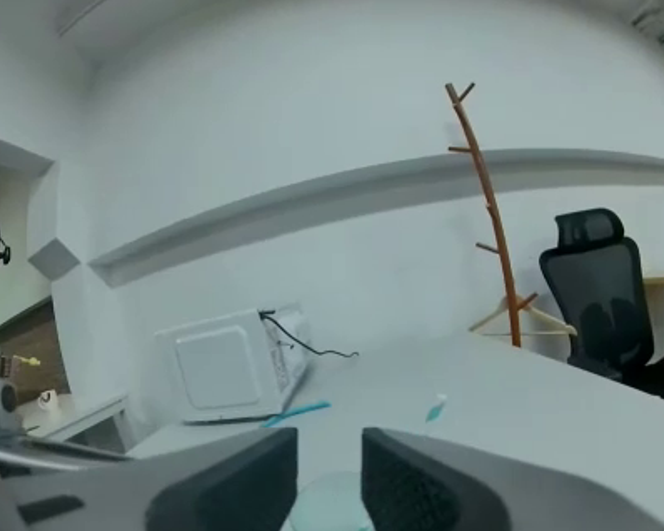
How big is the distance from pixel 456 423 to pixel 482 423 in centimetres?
4.5

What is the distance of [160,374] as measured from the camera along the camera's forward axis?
3.566ft

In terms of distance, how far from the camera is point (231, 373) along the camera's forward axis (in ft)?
1.617

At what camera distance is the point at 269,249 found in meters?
1.133

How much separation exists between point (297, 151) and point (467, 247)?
2.820 feet

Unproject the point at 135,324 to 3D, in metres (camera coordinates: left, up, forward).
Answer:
(1.066, -0.291, 1.126)

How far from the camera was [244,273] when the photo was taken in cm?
112.6

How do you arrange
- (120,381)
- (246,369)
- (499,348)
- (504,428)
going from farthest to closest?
1. (120,381)
2. (499,348)
3. (246,369)
4. (504,428)

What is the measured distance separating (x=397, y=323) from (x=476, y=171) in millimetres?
837

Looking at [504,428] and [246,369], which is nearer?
[504,428]

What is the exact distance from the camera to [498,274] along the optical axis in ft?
3.528

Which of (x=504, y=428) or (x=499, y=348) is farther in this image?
(x=499, y=348)

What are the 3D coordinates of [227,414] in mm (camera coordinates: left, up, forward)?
(242, -340, 489)

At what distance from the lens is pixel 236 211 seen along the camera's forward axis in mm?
1103

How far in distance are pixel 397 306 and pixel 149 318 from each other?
125.8cm

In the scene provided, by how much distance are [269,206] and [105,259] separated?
37.45 inches

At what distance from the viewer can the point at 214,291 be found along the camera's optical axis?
3.686ft

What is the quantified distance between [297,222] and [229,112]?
2.061 feet

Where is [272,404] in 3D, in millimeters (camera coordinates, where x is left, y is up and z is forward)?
(131, -304, 490)

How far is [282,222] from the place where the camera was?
1144mm

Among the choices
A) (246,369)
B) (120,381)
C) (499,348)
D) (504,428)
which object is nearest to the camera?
(504,428)

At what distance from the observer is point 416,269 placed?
1.094 meters

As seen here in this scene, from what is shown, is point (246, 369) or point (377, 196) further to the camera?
point (377, 196)
